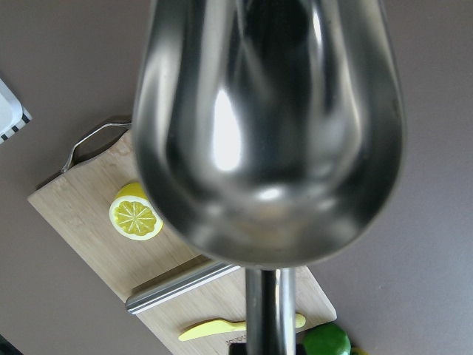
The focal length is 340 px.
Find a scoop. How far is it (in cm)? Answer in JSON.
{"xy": [268, 114], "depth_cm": 12.8}
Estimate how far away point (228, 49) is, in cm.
13.0
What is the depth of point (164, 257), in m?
0.412
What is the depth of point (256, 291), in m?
0.111
